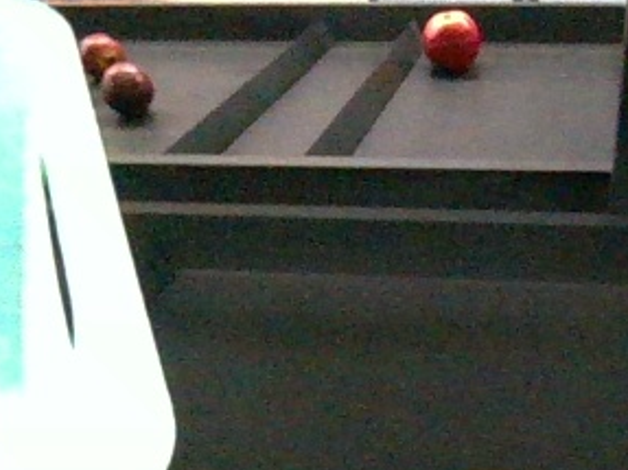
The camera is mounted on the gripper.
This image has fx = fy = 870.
Say which is more distant from the camera: pixel <384, 103> or pixel <79, 112>. Return JSON. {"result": "pixel <384, 103>"}
Nearer to camera: pixel <475, 42>, or pixel <9, 440>? Return JSON. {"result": "pixel <9, 440>"}
Which would the camera see as farther away: pixel <622, 374> or pixel <9, 18>? Return JSON. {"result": "pixel <622, 374>"}
How much is the distance from pixel <475, 42> to pixel <622, 374> in centimeters? Return JSON. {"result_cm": 89.0}
